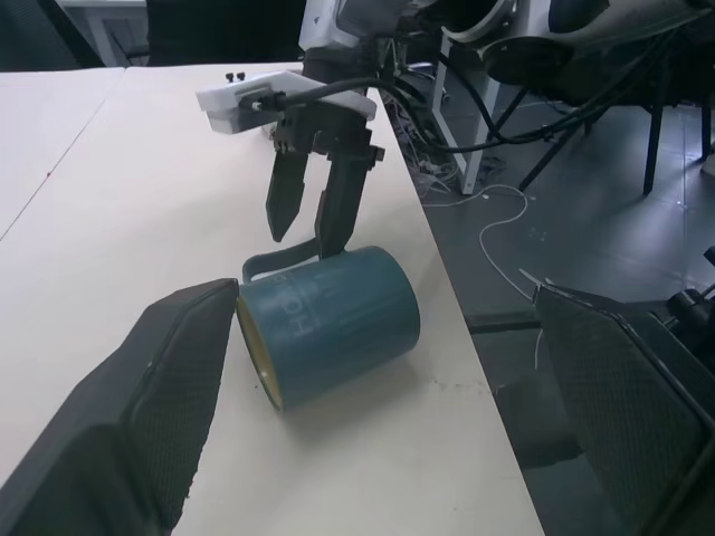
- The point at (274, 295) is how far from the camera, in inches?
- The camera is 9.8 inches from the point at (274, 295).
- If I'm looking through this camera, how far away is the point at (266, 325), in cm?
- 23.5 centimetres, roughly.
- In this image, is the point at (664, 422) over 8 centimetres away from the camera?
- no
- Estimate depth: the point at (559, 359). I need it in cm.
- Looks like 9.1 centimetres.
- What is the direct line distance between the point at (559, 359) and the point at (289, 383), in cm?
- It comes to 16.8 centimetres.
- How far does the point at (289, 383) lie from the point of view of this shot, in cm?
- Roughly 23.3 centimetres.
